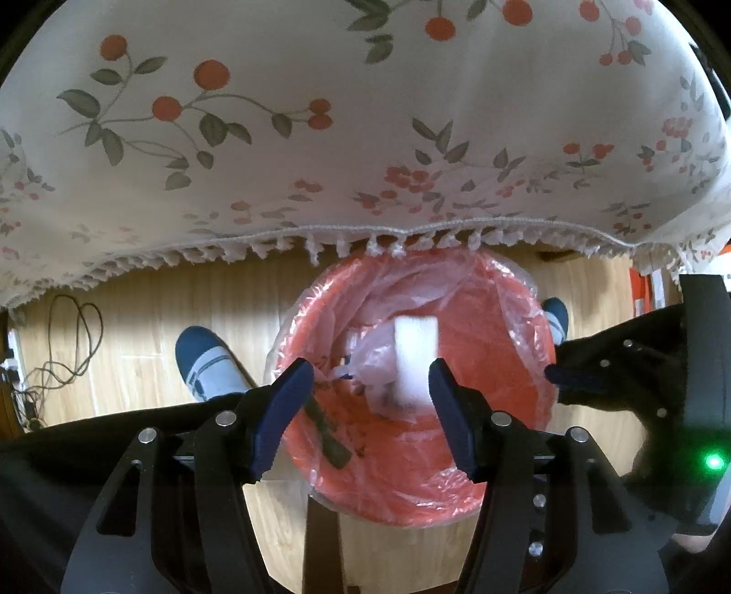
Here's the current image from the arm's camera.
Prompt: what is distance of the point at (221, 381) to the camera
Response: Close to 0.42m.

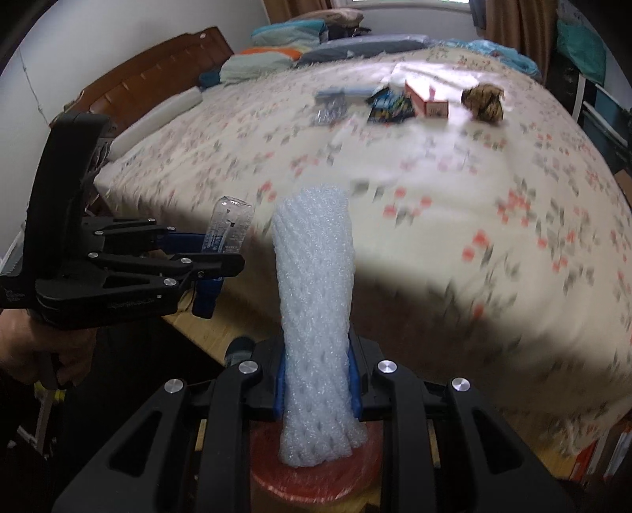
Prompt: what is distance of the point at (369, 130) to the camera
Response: Close to 0.30m.

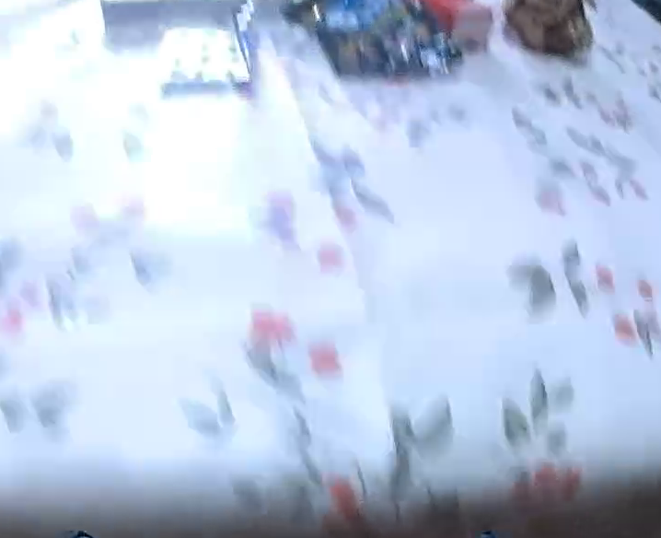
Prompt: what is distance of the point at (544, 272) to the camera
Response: Close to 0.23m.

